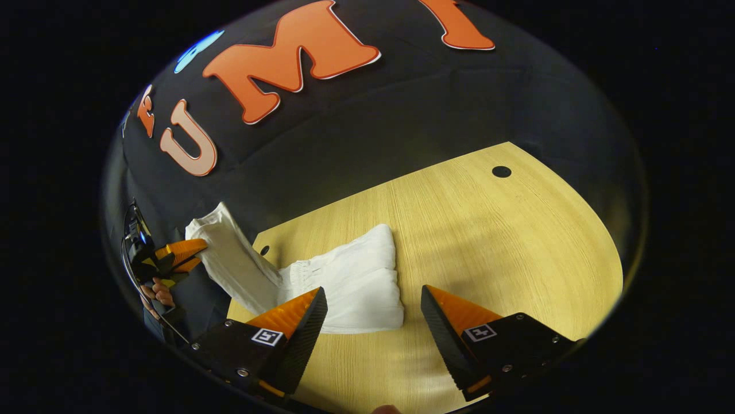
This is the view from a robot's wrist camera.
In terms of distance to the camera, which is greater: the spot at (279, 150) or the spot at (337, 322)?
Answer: the spot at (279, 150)
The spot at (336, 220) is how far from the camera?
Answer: 582 millimeters
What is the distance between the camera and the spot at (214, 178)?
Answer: 478 millimeters
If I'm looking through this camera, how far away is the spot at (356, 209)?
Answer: 570 millimeters
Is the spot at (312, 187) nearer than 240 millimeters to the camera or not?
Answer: no
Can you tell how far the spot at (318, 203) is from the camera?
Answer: 645 millimeters
